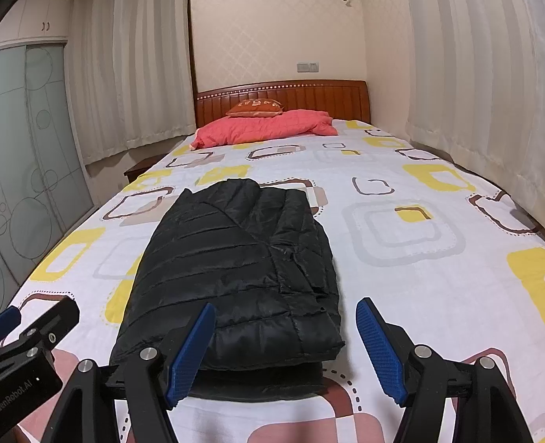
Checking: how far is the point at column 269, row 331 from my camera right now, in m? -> 0.179 metres
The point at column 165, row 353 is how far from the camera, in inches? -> 2.8 inches
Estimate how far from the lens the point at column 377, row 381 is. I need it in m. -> 0.203 metres
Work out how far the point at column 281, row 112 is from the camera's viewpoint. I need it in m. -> 1.461 metres
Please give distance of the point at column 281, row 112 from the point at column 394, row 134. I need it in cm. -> 74.3 centimetres
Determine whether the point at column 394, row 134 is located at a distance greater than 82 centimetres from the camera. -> yep
